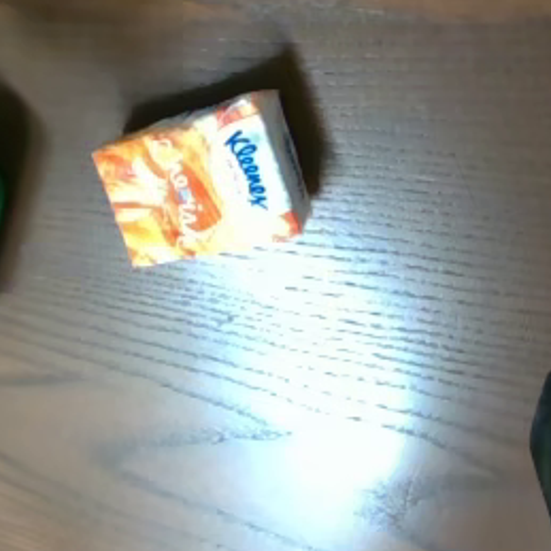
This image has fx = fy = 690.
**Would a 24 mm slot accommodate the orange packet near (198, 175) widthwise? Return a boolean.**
False

